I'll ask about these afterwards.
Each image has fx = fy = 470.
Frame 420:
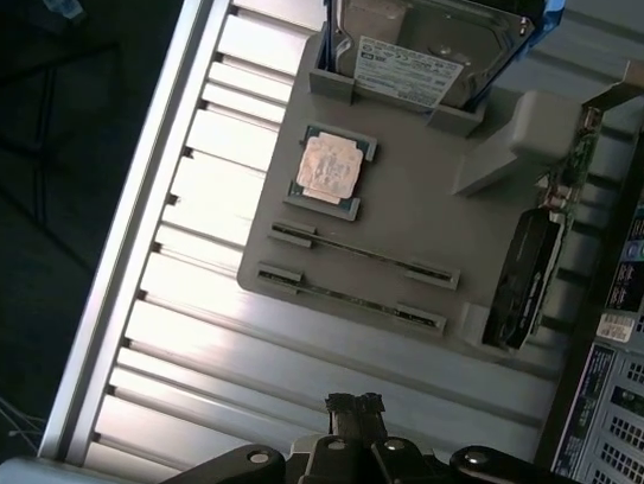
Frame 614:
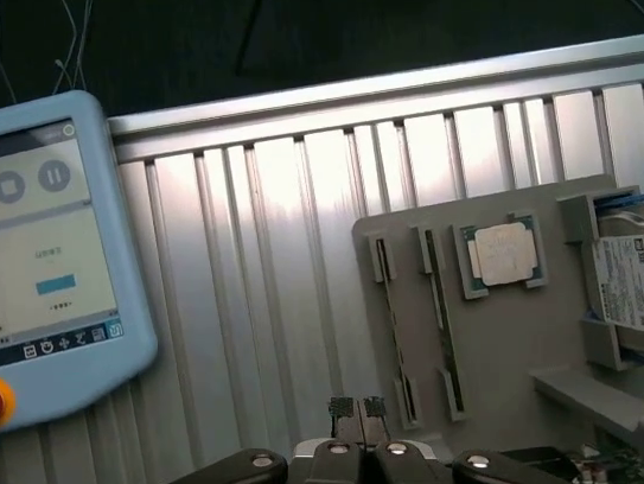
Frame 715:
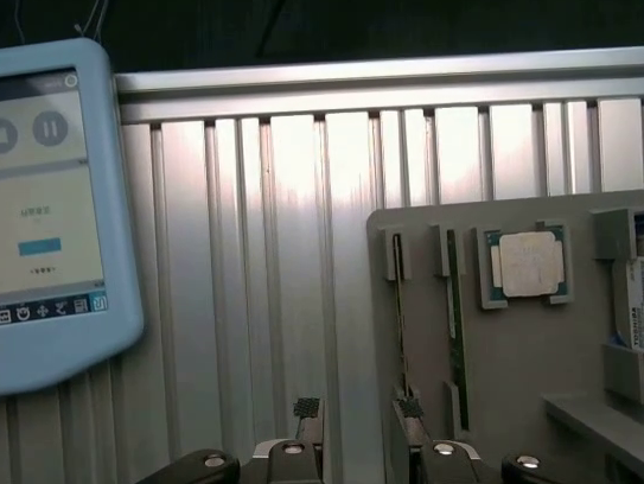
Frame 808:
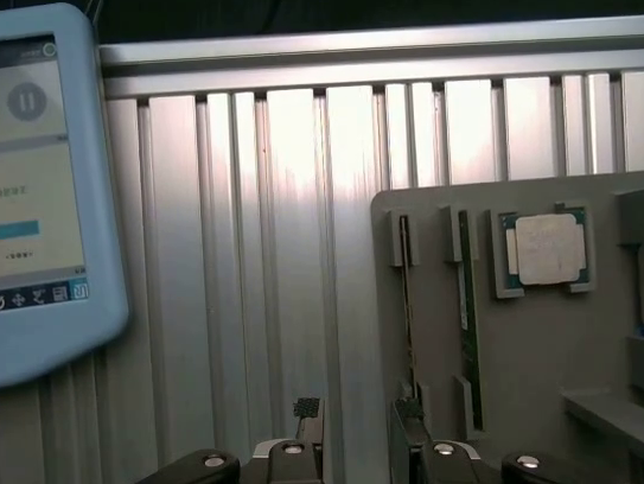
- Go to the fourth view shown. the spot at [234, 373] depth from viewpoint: 0.312 m
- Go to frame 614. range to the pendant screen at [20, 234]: 0.343 m
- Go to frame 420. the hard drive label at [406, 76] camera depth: 0.305 m
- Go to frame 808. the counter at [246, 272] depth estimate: 0.316 m
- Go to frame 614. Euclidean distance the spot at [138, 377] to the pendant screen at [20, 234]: 0.138 m
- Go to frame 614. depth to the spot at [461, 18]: 1.208 m
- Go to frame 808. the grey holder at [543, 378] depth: 0.300 m
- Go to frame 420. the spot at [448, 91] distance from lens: 0.309 m
